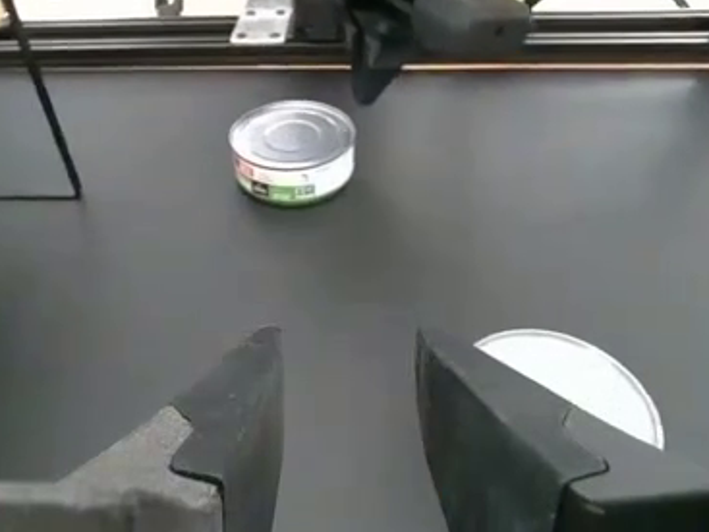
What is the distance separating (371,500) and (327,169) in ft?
0.73

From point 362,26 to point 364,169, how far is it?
0.11 meters

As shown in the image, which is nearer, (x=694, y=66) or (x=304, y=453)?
(x=304, y=453)

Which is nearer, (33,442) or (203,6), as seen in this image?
(33,442)

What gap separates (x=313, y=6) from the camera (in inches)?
21.67

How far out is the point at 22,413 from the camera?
0.31 m

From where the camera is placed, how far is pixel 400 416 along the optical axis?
0.31m

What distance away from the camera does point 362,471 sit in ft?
0.96

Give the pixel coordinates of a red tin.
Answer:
(570, 389)

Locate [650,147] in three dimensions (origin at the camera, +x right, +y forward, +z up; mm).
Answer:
(217, 486, 88)

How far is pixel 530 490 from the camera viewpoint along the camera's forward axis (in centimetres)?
6.8

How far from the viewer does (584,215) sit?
428 millimetres

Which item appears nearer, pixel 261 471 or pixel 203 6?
pixel 261 471

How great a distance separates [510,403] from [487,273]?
12.41 inches

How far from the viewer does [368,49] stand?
405 millimetres

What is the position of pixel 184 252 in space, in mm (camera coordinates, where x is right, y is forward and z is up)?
(-111, 399, 9)

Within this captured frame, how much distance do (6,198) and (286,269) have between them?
22.8cm

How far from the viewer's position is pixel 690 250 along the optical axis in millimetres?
405
